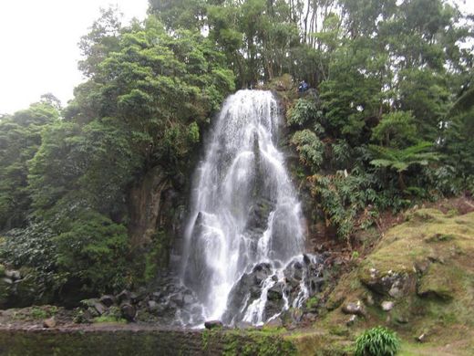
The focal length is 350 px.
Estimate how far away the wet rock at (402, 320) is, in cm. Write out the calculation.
Edges: (395, 320), (408, 321)
Physical size ≈ 28.4 cm
Size in pixels = sqrt((408 - 395)^2 + (321 - 320)^2) = 13 px
Distance = focal length * physical size / size in pixels = 350 * 28.4 / 13 = 764.6 cm
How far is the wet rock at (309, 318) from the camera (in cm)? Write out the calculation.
Edges: (302, 317), (316, 317)
Physical size ≈ 34.1 cm
Size in pixels = 316 - 302 = 14 px
Distance = focal length * physical size / size in pixels = 350 * 34.1 / 14 = 852.5 cm
